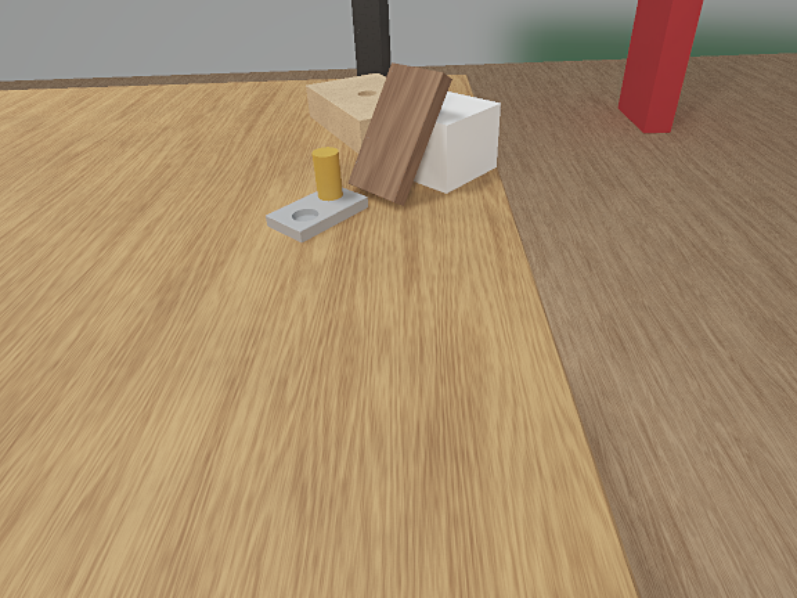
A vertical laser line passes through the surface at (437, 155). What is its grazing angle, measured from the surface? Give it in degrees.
0 deg.
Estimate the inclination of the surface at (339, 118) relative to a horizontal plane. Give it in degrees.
89 deg.
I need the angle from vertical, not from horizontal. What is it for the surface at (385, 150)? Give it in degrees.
34 deg.
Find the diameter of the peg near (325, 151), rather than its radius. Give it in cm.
2.3 centimetres.
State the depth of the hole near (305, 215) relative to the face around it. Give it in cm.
0.6 centimetres.
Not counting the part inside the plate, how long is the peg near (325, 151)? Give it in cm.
4.2 centimetres.
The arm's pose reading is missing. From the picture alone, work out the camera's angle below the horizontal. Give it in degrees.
37 deg.
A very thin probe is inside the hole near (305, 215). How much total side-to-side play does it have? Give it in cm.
2.3 centimetres.
